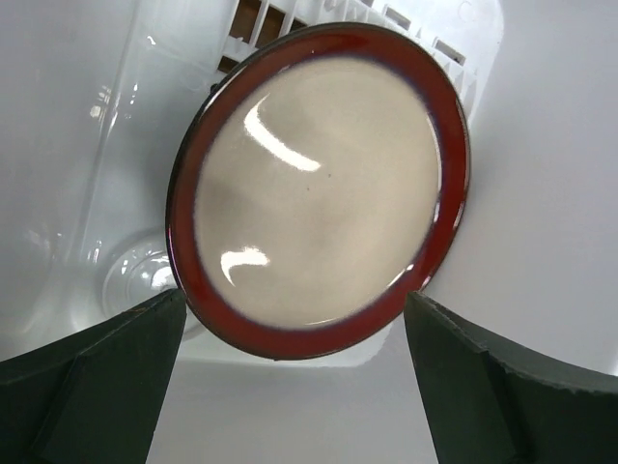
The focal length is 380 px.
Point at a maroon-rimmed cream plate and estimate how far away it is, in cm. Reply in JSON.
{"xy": [319, 184], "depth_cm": 23.4}
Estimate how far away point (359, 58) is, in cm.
20.8
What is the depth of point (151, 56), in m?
0.190
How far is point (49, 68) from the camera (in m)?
0.174
